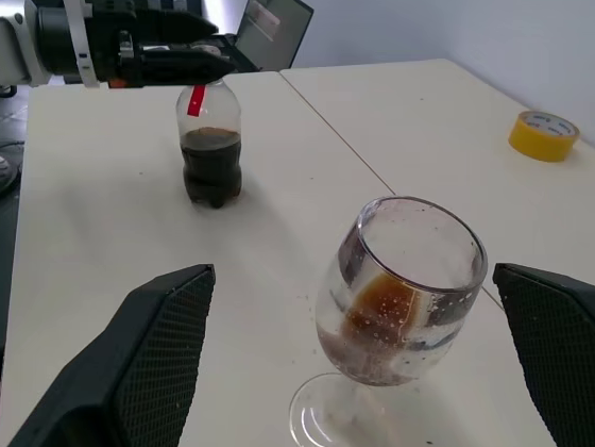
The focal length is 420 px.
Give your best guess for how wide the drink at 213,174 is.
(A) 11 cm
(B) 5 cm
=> B
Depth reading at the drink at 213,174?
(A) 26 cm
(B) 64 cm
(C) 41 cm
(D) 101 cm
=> C
